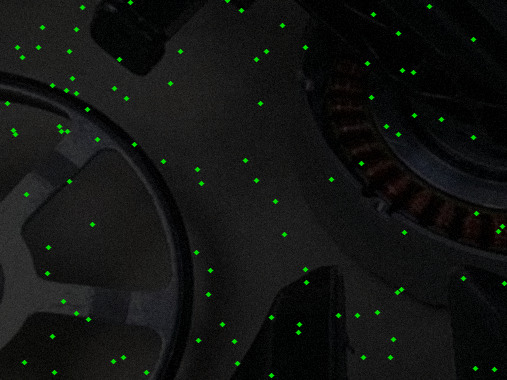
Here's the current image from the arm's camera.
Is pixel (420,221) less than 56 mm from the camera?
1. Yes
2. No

2

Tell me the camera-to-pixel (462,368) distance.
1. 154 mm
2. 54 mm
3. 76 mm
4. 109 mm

3

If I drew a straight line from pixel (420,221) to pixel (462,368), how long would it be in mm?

23 mm

